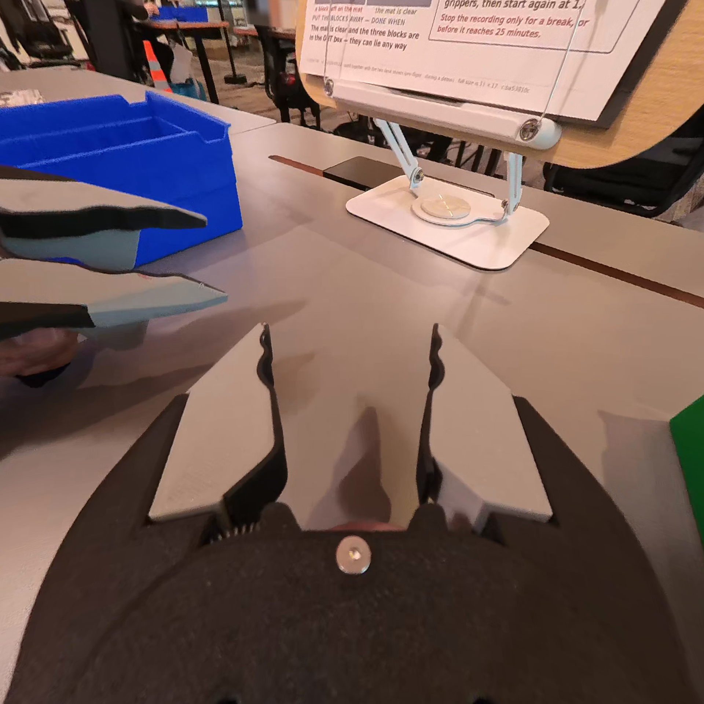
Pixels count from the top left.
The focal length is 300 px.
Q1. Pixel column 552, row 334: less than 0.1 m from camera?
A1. no

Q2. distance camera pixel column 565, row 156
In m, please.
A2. roughly 0.207 m

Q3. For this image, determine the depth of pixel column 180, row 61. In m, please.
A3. roughly 3.422 m

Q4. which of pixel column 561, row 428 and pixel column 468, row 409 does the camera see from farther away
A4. pixel column 561, row 428

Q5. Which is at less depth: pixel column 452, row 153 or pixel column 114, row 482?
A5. pixel column 114, row 482

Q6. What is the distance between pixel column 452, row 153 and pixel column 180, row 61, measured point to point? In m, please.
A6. roughly 3.393 m

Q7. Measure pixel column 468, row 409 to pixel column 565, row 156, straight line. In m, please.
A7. roughly 0.228 m

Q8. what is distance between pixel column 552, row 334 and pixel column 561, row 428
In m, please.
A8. roughly 0.092 m

